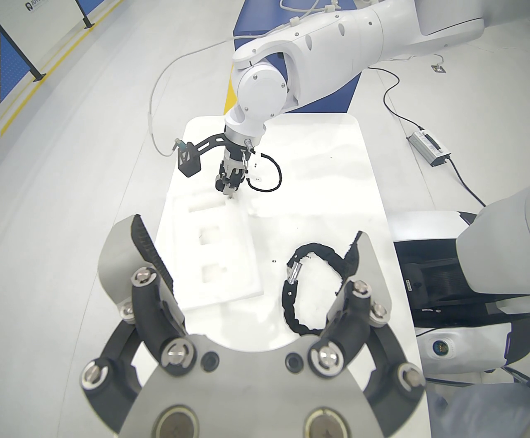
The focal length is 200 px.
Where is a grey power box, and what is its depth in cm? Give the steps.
Location: (433, 151)
Edge pixels: (415, 132), (443, 162)
Size in pixels = √((443 − 415)² + (162 − 132)²) = 41 px
True size ≈ 28.1 cm
Distance = focal length × true size / size in pixels = 200 × 28.1 / 41 = 137.1 cm
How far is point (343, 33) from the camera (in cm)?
24.4
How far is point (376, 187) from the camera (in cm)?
54.2
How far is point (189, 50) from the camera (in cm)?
210.1
